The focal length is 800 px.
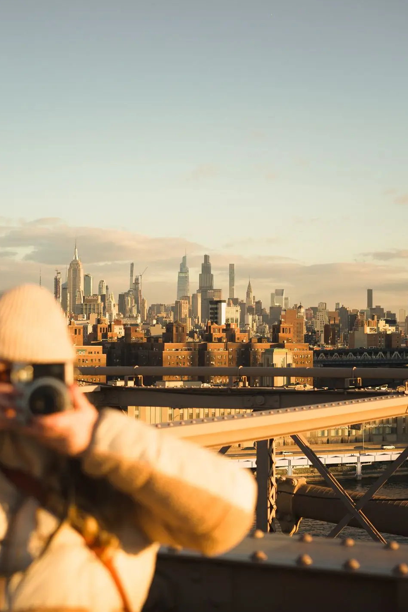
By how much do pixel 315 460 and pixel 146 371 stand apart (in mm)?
4795

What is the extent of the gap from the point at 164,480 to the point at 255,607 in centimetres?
113

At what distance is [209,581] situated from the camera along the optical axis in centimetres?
269

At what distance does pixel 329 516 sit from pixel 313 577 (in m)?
7.06

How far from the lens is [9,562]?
1726 millimetres

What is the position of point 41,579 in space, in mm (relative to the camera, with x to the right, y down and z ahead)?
(-348, 587, 1709)

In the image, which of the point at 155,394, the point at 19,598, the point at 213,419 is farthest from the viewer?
the point at 155,394

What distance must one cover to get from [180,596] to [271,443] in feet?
17.5

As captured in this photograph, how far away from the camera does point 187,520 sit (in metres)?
1.78

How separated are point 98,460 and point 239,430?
11.2 ft

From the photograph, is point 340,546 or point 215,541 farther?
point 340,546

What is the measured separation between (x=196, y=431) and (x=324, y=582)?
6.27 feet

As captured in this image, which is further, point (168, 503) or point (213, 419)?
point (213, 419)

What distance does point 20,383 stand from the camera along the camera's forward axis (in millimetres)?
1728

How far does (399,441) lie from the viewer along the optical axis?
250ft

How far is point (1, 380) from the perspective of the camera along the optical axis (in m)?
1.79

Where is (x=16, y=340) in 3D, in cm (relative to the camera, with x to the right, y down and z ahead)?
(-41, 8, 176)

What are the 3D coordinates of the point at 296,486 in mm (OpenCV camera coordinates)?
(1108, 2180, 9686)

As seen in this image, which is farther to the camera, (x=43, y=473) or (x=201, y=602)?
(x=201, y=602)

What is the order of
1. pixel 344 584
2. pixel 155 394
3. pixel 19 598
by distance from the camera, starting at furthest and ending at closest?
pixel 155 394 > pixel 344 584 > pixel 19 598

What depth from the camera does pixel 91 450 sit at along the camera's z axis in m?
1.69

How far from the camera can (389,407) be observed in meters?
7.93

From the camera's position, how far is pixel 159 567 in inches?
108
